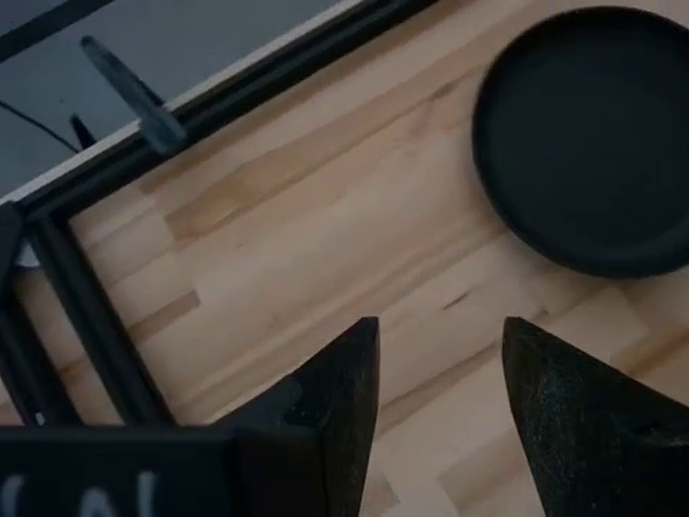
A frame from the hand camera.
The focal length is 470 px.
Do I correct left or right to get aligned with the black plate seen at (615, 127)? Reply in plain English.
Should be right.

What advance is still needed to bring the fingertips level with the black plate? Reply in plain English.
0.255 m in the pointing direction.

